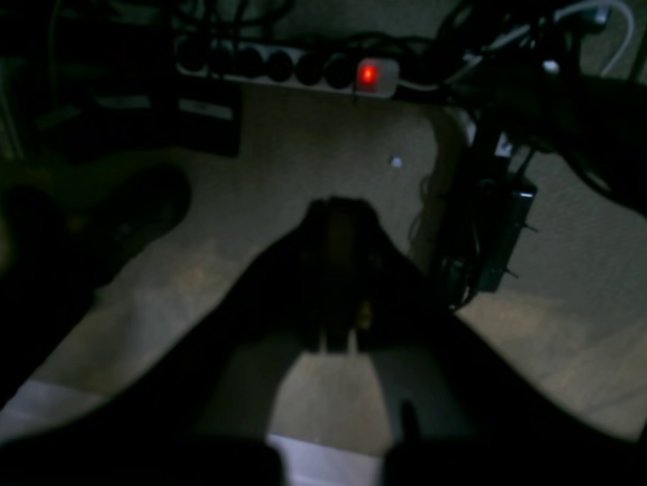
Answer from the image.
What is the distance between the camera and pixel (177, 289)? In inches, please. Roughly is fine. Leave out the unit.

15

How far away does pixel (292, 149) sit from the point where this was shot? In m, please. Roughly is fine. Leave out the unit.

0.30

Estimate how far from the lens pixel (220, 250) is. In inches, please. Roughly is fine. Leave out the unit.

14

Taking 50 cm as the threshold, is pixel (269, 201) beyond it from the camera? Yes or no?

no

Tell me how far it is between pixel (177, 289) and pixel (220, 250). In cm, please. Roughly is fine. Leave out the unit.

7

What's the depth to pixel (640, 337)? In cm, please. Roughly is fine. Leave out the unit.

34

